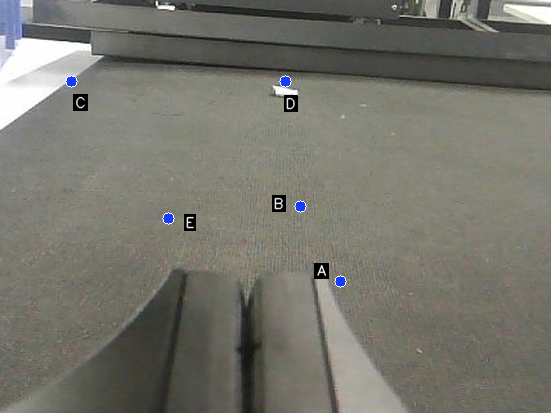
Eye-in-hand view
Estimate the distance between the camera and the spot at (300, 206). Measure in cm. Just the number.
52.2

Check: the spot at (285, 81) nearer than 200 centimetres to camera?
Yes.

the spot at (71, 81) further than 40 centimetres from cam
Yes.

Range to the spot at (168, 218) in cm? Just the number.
48.1

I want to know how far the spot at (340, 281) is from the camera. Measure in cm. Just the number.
41.8

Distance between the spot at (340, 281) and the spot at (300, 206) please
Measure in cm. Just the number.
11.7

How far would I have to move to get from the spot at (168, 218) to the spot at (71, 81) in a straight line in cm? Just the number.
44.3

